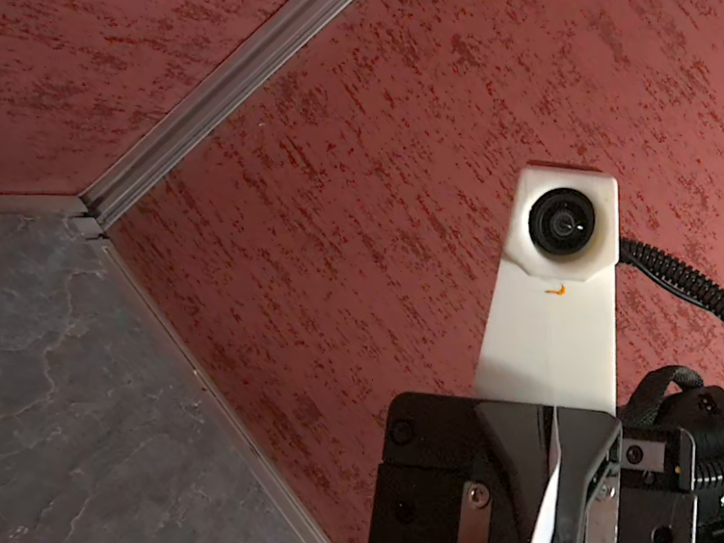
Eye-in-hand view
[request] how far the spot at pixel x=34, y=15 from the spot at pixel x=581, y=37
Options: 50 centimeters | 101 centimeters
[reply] 50 centimeters
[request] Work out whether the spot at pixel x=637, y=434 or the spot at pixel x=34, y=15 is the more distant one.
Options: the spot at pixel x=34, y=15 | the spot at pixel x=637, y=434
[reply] the spot at pixel x=34, y=15
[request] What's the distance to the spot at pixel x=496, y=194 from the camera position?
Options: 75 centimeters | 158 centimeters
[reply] 75 centimeters
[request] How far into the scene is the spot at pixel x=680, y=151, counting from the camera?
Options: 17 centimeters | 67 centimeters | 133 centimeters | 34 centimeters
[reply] 67 centimeters
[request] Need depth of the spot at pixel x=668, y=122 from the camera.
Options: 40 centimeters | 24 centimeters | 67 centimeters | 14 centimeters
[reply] 67 centimeters
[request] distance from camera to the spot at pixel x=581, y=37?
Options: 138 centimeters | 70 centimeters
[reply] 70 centimeters
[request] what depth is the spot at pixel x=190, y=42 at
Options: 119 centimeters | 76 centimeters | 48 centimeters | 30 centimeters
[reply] 76 centimeters
